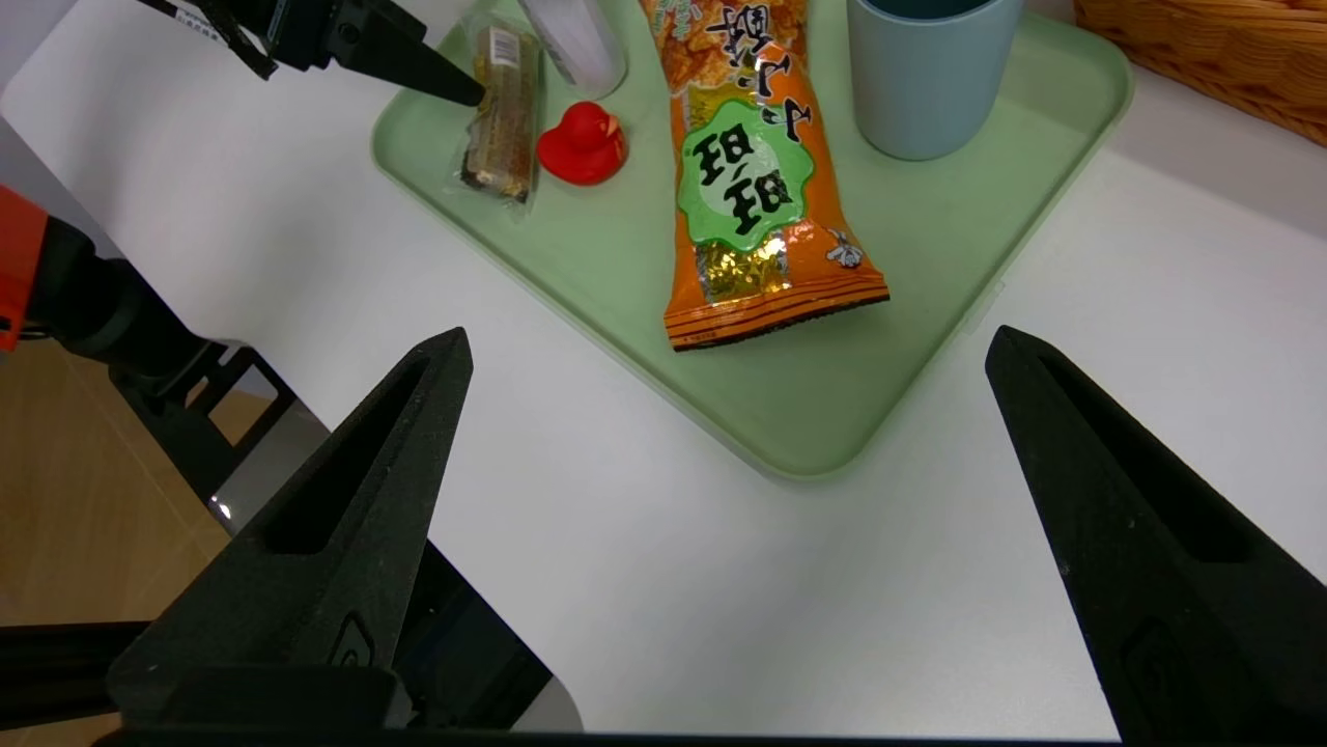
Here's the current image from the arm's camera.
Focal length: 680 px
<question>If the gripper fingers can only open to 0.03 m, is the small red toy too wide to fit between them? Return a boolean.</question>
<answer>True</answer>
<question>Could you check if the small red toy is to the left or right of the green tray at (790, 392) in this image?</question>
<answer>left</answer>
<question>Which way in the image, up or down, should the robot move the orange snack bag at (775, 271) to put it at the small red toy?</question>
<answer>up</answer>
